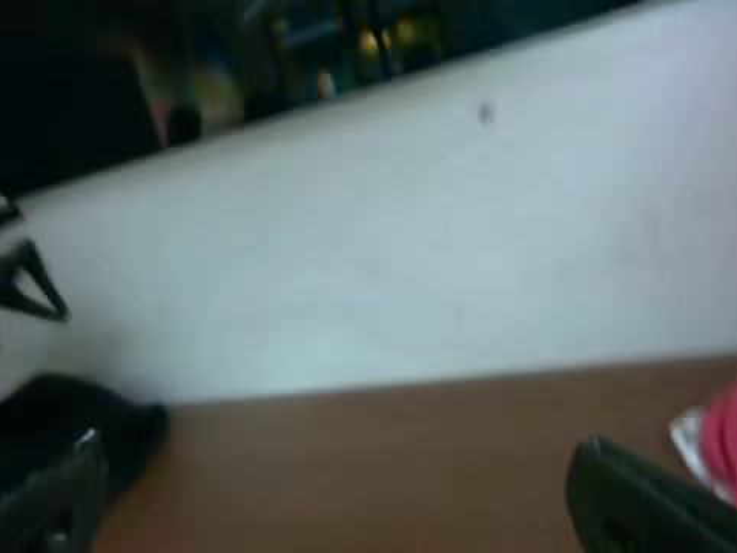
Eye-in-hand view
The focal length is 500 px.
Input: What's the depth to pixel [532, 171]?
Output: around 58.8 cm
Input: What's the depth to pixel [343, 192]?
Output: around 64.1 cm
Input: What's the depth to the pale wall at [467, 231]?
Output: around 62.6 cm
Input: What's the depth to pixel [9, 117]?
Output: around 75.8 cm
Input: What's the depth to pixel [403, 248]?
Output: around 64.9 cm
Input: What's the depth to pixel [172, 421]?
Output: around 75.7 cm
